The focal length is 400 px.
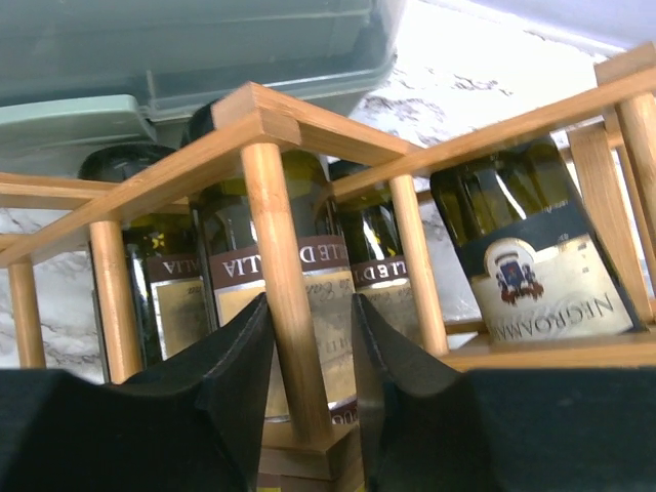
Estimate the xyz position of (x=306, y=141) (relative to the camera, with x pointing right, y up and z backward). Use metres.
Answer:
(-0.009, 0.041, -0.152)

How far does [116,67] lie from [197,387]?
0.734 feet

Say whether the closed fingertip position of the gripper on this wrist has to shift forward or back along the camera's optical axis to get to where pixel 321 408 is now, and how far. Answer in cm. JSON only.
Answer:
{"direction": "back", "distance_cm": 2.4}

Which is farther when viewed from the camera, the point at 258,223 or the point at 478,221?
the point at 478,221

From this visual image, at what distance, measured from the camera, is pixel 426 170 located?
19.0 cm

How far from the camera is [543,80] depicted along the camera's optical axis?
16.90 inches

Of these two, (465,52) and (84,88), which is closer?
(84,88)

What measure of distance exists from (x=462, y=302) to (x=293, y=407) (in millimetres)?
290

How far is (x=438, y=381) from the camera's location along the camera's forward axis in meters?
0.071

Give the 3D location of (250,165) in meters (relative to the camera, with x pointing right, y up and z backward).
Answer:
(-0.026, 0.028, -0.130)

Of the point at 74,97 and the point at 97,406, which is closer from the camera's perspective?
the point at 97,406

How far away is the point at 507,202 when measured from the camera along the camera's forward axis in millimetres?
190

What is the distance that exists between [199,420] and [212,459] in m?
0.013

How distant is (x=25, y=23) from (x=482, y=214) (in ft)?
0.758

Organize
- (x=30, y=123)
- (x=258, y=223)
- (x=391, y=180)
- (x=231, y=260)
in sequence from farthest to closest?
(x=30, y=123), (x=391, y=180), (x=231, y=260), (x=258, y=223)

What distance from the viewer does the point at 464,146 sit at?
6.81 inches

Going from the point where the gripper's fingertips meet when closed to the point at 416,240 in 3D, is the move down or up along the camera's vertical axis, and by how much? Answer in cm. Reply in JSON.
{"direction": "up", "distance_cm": 2.4}

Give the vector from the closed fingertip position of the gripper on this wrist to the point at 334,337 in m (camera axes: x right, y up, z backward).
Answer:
(0.008, -0.016, -0.014)

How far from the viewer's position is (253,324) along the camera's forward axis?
11.2 centimetres

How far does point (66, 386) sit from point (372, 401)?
0.058m

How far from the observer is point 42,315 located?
1.056 feet

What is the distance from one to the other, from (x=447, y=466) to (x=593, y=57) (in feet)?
1.787

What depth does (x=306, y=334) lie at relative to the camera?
128mm

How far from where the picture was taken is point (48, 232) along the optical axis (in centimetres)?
19.6

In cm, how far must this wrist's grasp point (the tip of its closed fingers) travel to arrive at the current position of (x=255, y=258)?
3.4

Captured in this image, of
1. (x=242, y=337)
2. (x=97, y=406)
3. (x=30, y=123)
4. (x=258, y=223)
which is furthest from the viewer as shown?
(x=30, y=123)

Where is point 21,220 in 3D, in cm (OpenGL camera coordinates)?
(-25.7, 2.5, -32.8)
